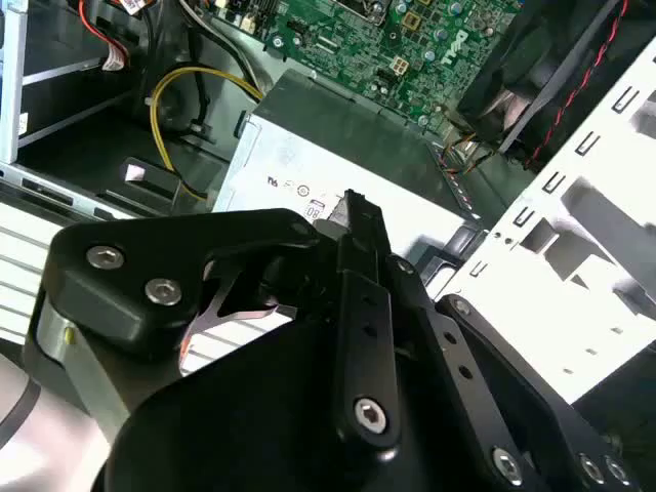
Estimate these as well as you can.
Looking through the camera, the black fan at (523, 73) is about 21.6 centimetres away.
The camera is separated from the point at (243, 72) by 31.4 centimetres.
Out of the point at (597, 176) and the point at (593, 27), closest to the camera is the point at (593, 27).
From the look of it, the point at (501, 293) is 44.8 centimetres from the camera.
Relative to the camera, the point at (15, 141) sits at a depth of 21.2 centimetres.
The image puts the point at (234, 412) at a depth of 6.5 centimetres.
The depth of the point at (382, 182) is 21.7 centimetres.
